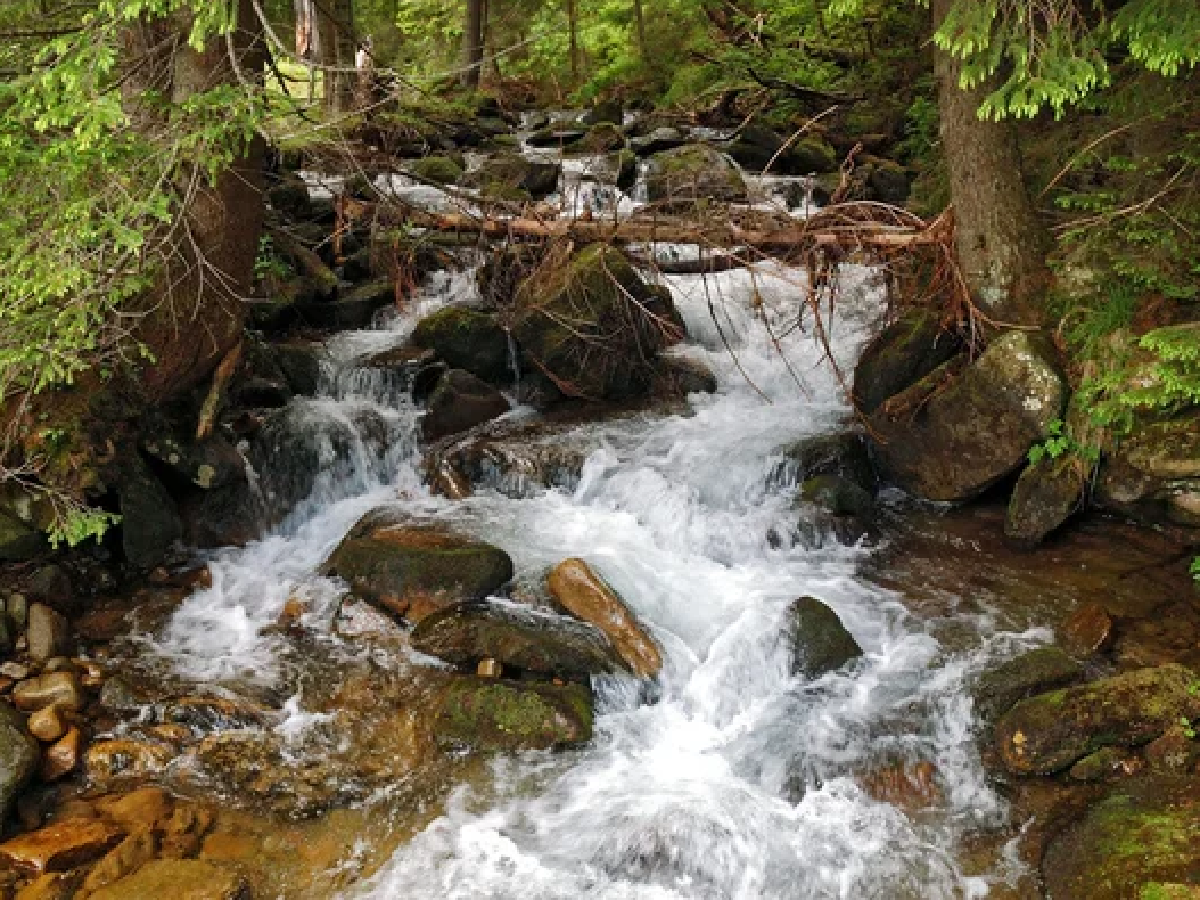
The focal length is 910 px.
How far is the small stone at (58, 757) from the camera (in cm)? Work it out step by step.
Edges: (40, 773), (82, 737)
Actual span ≈ 34.2 cm
Span in pixels = √((82 - 40)² + (773 - 737)²) = 55 px
Distance from the camera = focal length × actual span / span in pixels = 910 × 34.2 / 55 = 565.9 cm
